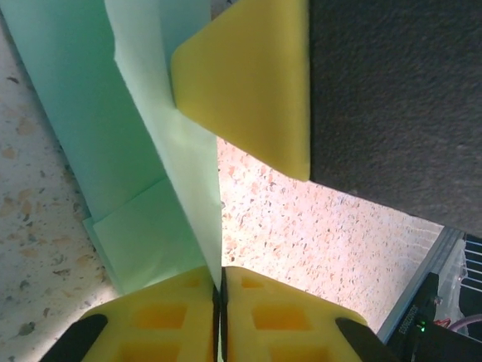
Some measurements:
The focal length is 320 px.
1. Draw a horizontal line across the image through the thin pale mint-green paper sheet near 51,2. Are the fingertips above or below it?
below
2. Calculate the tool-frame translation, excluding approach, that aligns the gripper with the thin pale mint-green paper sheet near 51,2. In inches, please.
left: 1.6 in, then up: 2.8 in
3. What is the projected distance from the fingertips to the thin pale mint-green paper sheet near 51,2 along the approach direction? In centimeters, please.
around 1.7 cm
